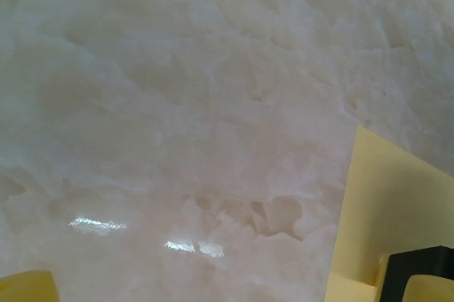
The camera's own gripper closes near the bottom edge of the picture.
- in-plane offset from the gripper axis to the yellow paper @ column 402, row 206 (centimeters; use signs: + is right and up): [13.9, -8.3]
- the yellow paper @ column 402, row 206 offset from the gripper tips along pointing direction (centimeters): 16.9
